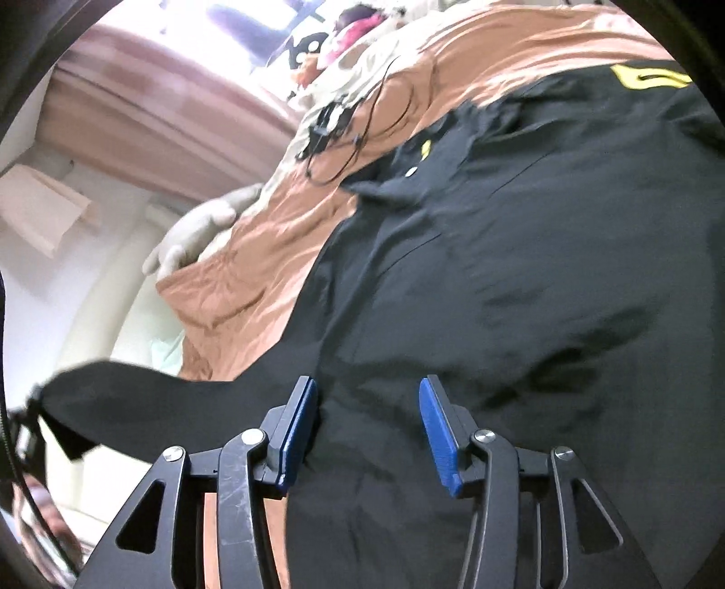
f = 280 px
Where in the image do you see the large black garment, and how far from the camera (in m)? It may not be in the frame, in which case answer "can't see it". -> (520, 281), 0.169m
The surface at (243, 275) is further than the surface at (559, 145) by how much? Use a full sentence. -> Behind the surface at (559, 145), at a greater camera distance, sits the surface at (243, 275), by 0.491m.
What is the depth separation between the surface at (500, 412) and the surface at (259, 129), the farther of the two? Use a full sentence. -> The distance from the camera to the surface at (259, 129) exceeds that to the surface at (500, 412) by 0.932m.
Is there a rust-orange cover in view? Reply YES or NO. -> YES
